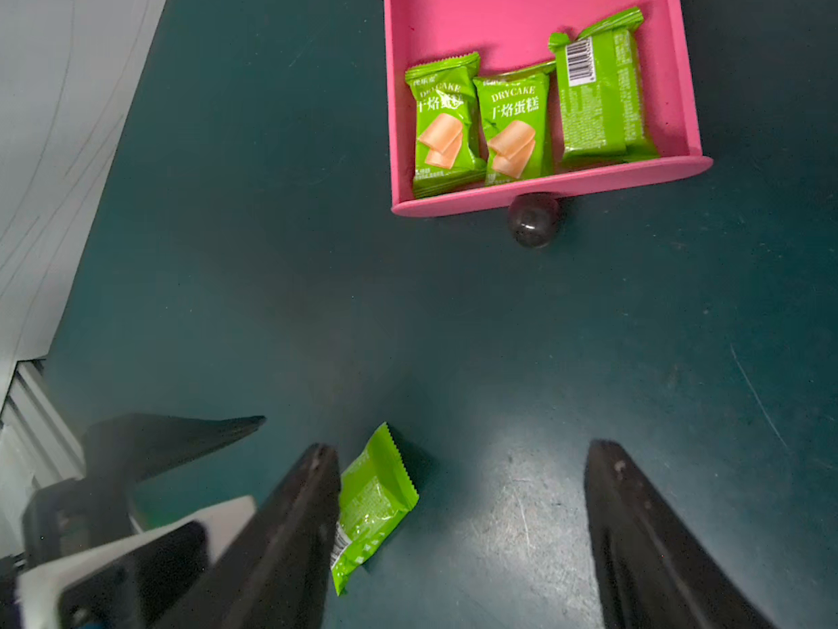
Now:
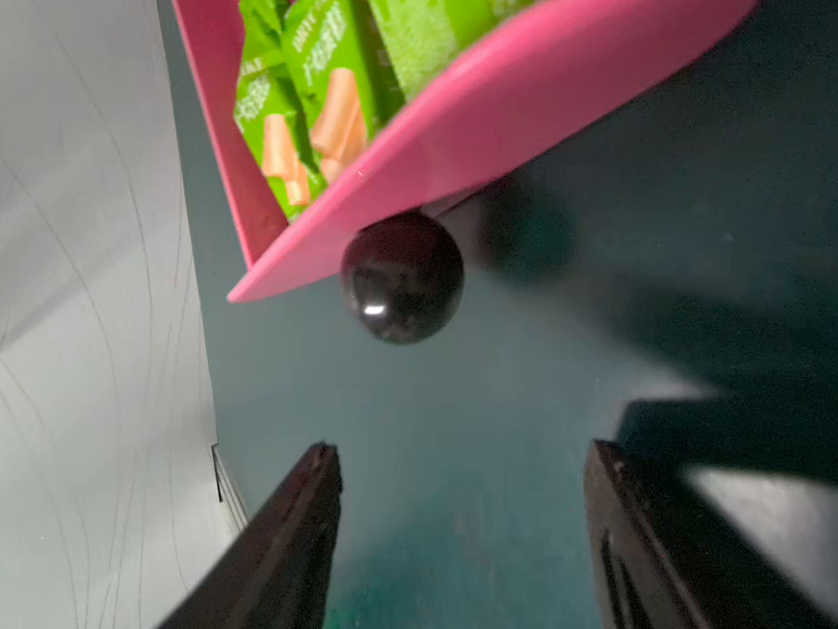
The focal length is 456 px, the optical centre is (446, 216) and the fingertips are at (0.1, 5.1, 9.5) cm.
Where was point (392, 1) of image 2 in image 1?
[574, 107]
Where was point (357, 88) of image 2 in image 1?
[533, 135]
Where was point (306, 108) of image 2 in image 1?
[485, 126]
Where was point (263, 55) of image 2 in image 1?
[461, 85]
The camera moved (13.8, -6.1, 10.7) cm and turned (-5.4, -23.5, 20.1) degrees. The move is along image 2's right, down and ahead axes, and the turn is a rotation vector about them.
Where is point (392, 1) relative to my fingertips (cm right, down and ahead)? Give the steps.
Same point in image 1: (574, 107)
Lens distortion: small
Corrected for the turn = (574, 107) rotated by (5.4, 23.5, -20.1) degrees = (750, -55)
Shift in x = 750 − 392 = 358 px
Pixels from centre = 750 − 446 = 304 px
Depth = (focal length × move right − pixels from centre × move ahead) ÷ shift = (456 × 13.8 − 304 × 10.7) ÷ 358 = (6292.8 − 3252.8) ÷ 358 = 3040 ÷ 358 = 8.5 cm
Right of the camera ≈ -1.0 cm
Down from the camera ≈ -3.7 cm
From the fingertips = (right, down, depth) − fingertips = (-1.0, -3.7, 8.5) − (0.1, 5.1, 9.5) = (-1.1, -8.8, -1.0) cm
Between the fingers? no
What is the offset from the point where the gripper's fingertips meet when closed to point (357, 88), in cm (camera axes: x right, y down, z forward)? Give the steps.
Same point in image 1: (533, 135)
Lens distortion: small
Corrected for the turn = (533, 135) rotated by (5.4, 23.5, -20.1) degrees = (706, 5)
Shift in x = 706 − 357 = 349 px
Pixels from centre = 706 − 446 = 260 px
Depth = (focal length × move right − pixels from centre × move ahead) ÷ shift = (456 × 13.8 − 260 × 10.7) ÷ 349 = (6292.8 − 2782) ÷ 349 = 3510.8 ÷ 349 = 10.1 cm
Right of the camera = (x − centre x) × depth ÷ focal length = (357 − 446) × 10.1 ÷ 456 = -2.0 cm
Down from the camera = (y − centre y) × depth ÷ focal length = (88 − 216) × 10.1 ÷ 456 = -2.8 cm
From the fingertips = (right, down, depth) − fingertips = (-2.0, -2.8, 10.1) − (0.1, 5.1, 9.5) = (-2.1, -7.9, 0.6) cm
Between the fingers? no
